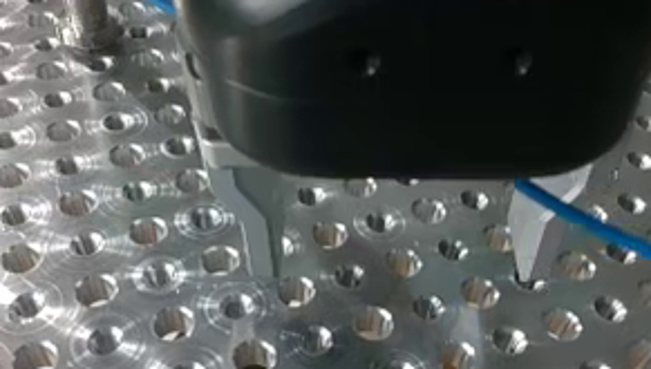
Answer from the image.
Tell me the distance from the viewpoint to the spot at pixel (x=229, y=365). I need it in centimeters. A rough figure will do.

14

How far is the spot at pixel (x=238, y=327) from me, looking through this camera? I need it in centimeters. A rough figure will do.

15

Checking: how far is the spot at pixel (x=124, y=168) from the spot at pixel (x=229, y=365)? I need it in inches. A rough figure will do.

3

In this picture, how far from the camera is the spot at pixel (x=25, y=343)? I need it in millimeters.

145

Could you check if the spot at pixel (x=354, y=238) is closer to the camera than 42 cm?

yes

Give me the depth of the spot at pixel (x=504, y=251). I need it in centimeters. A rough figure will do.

17

